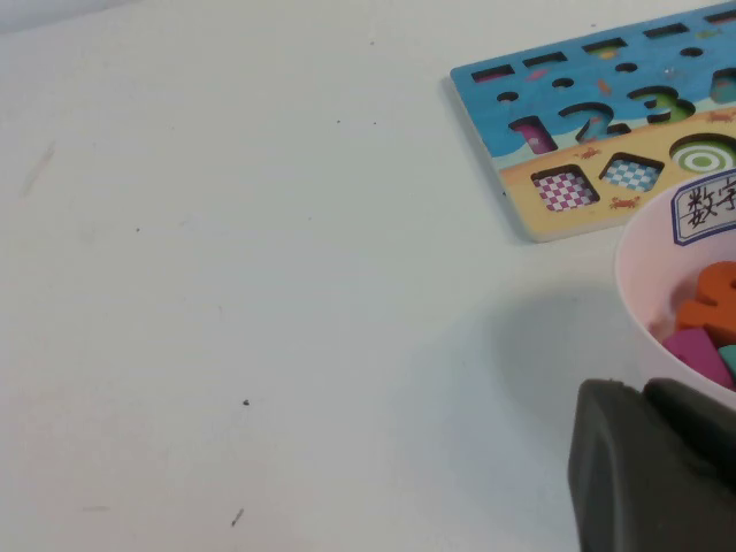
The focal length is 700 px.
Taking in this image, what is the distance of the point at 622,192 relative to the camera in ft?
1.062

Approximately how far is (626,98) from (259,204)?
0.207 meters

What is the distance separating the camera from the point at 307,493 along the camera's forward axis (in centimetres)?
24.0

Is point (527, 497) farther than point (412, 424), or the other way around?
point (412, 424)

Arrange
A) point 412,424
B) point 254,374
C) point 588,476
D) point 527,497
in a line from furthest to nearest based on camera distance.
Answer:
point 254,374 > point 412,424 > point 527,497 > point 588,476

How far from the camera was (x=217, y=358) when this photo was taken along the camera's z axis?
0.297 meters

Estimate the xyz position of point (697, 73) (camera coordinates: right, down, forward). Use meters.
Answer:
(0.180, -0.116, 0.388)

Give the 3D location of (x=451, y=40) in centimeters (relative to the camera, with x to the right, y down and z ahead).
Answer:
(5.6, -16.7, 48.3)

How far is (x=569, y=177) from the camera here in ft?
1.114

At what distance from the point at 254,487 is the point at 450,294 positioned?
0.372 feet

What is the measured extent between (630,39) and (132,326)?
33.3cm

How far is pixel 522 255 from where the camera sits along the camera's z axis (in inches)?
12.19

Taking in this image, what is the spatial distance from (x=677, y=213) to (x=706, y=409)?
6.72 inches

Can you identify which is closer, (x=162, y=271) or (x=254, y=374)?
(x=254, y=374)

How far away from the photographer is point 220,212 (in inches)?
14.91

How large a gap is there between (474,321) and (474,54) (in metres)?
0.243

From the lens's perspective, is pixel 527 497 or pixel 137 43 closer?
pixel 527 497

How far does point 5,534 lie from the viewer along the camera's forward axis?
251mm

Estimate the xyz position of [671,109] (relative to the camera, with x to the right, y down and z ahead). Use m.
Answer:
(0.157, -0.091, 0.369)

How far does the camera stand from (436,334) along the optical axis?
0.284 m

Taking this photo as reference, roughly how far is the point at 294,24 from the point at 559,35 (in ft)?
0.688

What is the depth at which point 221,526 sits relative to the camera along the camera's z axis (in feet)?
0.779

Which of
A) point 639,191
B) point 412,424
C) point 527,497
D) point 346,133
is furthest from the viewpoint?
point 346,133
